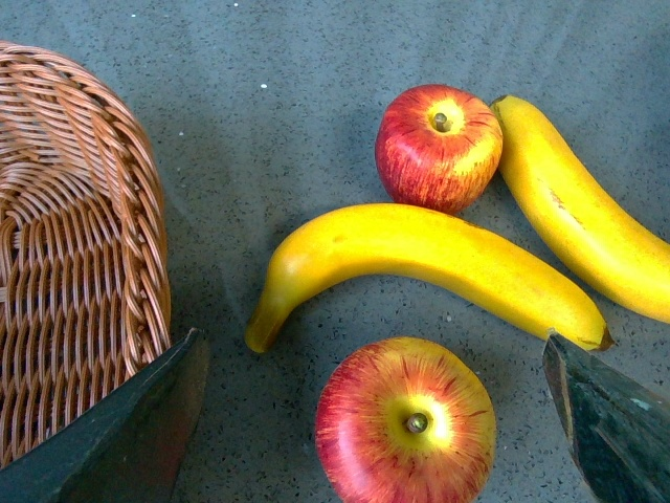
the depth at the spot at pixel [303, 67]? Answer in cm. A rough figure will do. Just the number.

31

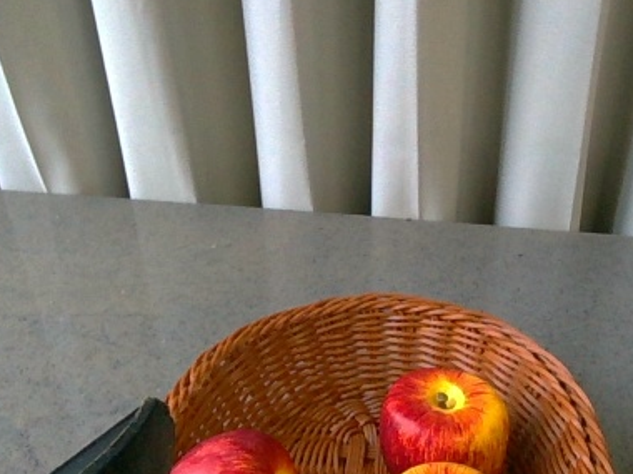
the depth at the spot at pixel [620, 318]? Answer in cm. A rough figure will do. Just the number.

53

